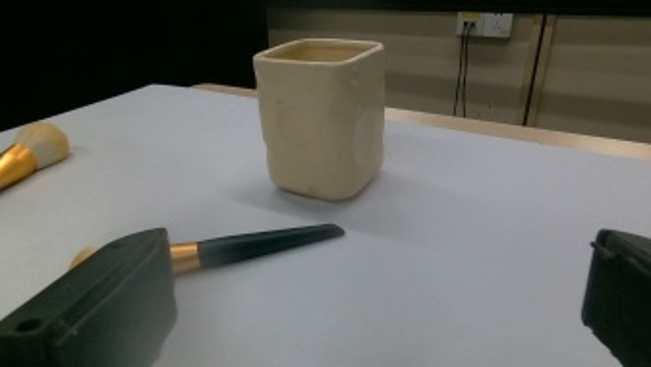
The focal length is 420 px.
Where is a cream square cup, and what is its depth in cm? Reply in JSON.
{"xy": [317, 74], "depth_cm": 27.7}
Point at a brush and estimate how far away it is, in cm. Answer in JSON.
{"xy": [39, 149], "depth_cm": 40.3}
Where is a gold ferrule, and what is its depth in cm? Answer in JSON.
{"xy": [10, 167], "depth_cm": 37.8}
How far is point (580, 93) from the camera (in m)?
1.333
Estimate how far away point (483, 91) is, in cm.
146.0
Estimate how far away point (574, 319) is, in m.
0.221
